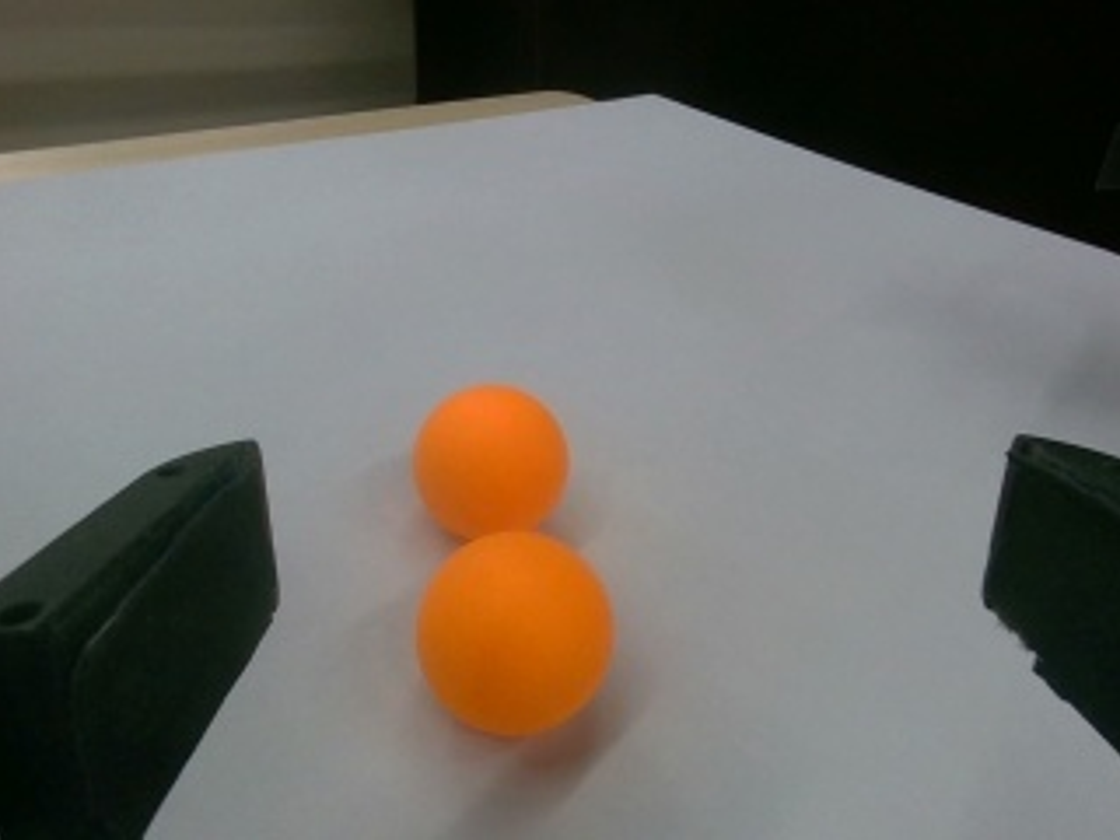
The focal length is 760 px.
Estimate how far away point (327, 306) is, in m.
0.289
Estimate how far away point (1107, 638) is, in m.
0.068
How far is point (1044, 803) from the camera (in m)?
0.165
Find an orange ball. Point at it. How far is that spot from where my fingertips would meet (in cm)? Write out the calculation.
Where the fingertips would meet: pixel (618, 470), depth ≈ 11.4 cm
Orange ball: pixel (512, 610), depth ≈ 14.1 cm
Ahead = object depth - fingertip depth = 14.1 - 11.4 = 2.7 cm
Right of the fingertips ≈ -1.7 cm
Down from the fingertips ≈ 2.8 cm
Total distance = sqrt(ahead^2 + right^2 + down^2) = sqrt(2.7^2 + (-1.7)^2 + 2.8^2) = 4.2 cm
